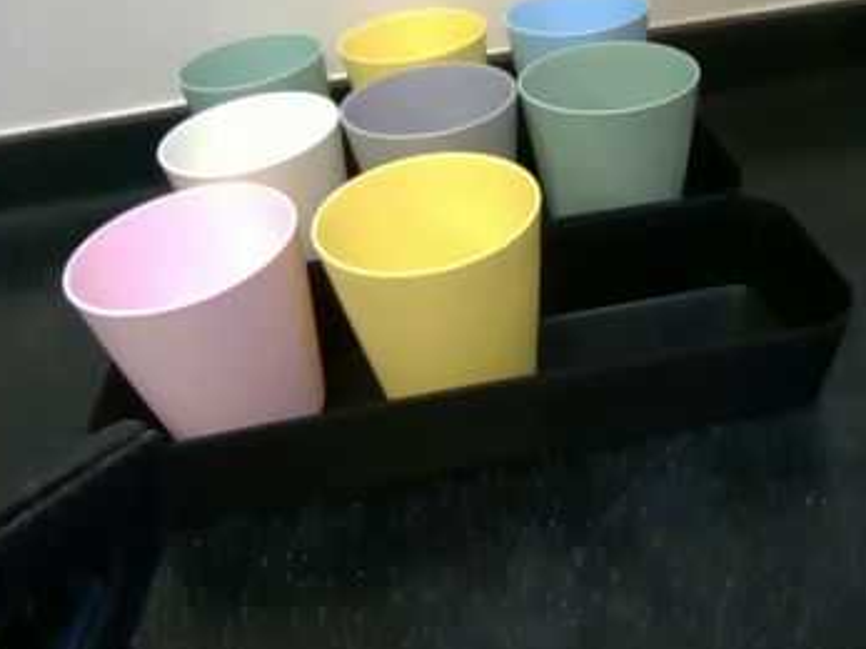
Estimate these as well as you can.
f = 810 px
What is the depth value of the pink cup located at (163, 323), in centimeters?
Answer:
approx. 23.3 centimetres
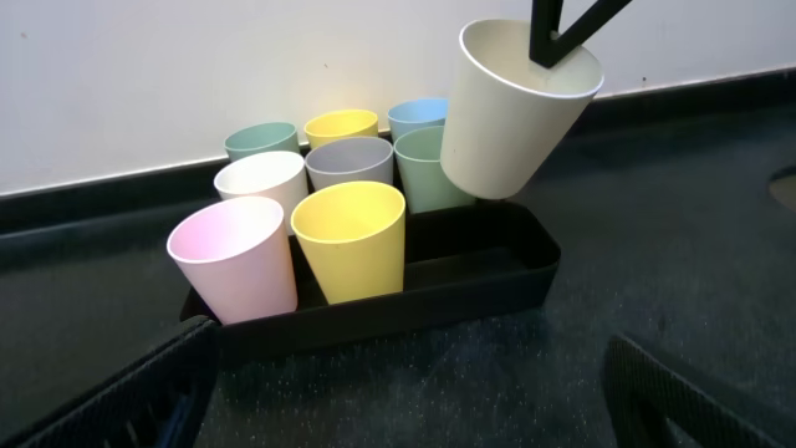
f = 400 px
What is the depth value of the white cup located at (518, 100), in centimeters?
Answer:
approx. 19.2 centimetres
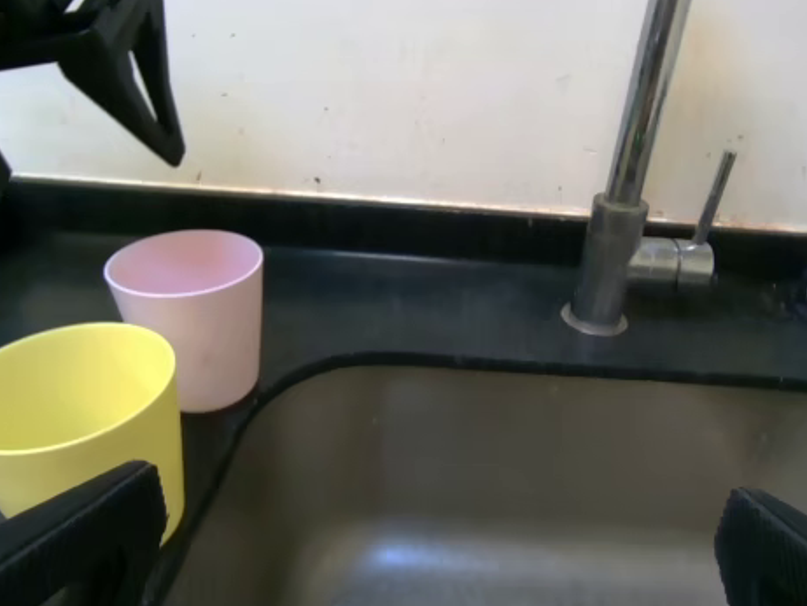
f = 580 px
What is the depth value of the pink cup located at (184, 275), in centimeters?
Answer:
approx. 31.6 centimetres
